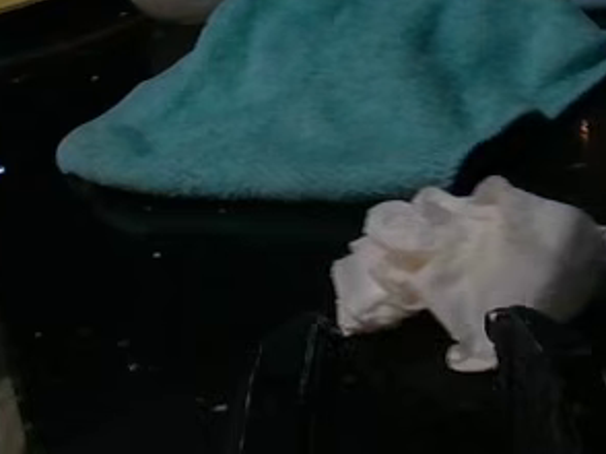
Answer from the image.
Operator: From the camera, how far is the point at (561, 50)? [m]
Robot: 0.27 m from the camera.
Operator: From the camera, how far is the point at (170, 124)? [m]
Robot: 0.32 m from the camera.
Operator: From the camera, how far is the point at (594, 252)? [m]
Robot: 0.16 m from the camera.
Operator: From the camera, how far is the point at (499, 71)? [m]
Robot: 0.28 m from the camera.
Operator: From the camera, how far is the point at (376, 149)? [m]
Robot: 0.25 m from the camera.
Operator: From the camera, how far is the point at (312, 296)? [m]
Robot: 0.21 m from the camera.
Operator: Please give distance of the point at (499, 71) from the point at (561, 50). [m]
Robot: Roughly 0.02 m.
